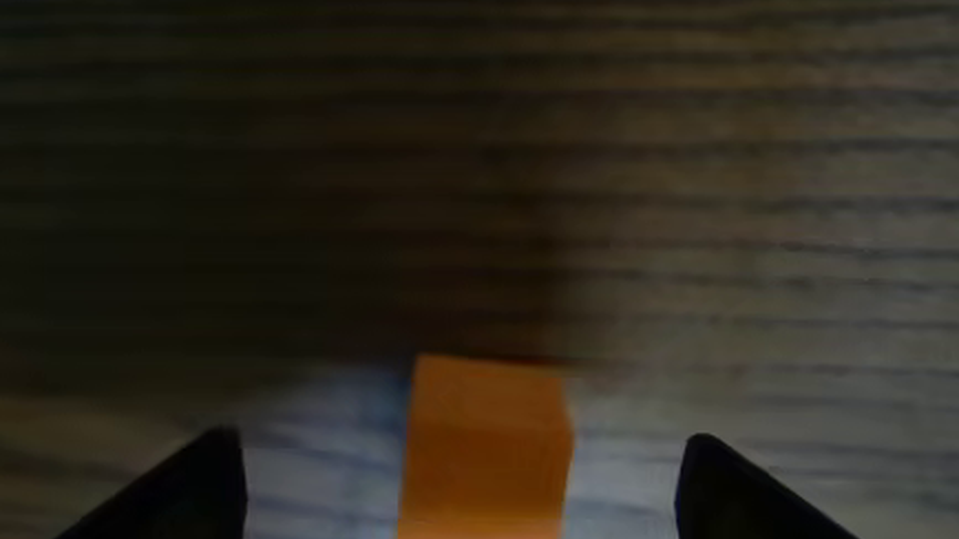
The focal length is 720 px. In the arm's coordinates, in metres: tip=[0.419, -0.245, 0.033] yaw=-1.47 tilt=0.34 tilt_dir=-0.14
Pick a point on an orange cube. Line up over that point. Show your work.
Orange cube: at (485, 478)
Going straight down, the gripper lands at: (452, 438)
Offset right in the picture ~ 0.005 m
Offset up in the picture ~ -0.007 m
Picture right, in the arm's axes = (cos(yaw), sin(yaw)) = (cos(-1.47), sin(-1.47)) = (0.101, -0.995)
Picture up, in the arm's axes = (-sin(yaw), cos(yaw)) = (0.995, 0.101)
Move = offset right * picture right + offset up * picture up = 0.005 * (0.101, -0.995) + (-0.007) * (0.995, 0.101) = (-0.006, -0.006) m
New position = tip + move = (0.419, -0.245) + (-0.006, -0.006) = (0.413, -0.251) m
Distance to move = sqrt((-0.006)**2 + (-0.006)**2) = 0.008 m
Lined up already (within 0.02 m)? 0.008 < 0.02, so yes
